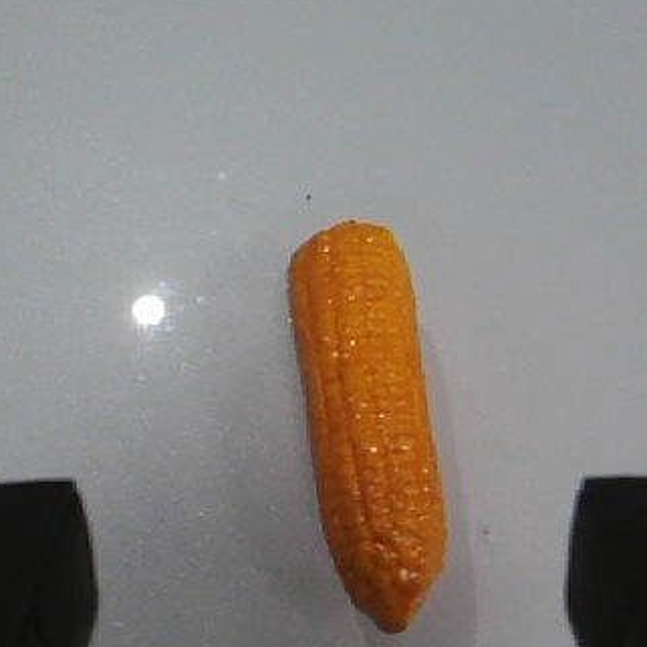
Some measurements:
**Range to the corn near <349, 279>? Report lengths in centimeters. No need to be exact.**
33 cm from the camera.

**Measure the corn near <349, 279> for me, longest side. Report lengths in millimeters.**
About 135 mm.

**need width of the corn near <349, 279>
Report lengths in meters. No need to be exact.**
It measures about 0.04 m.

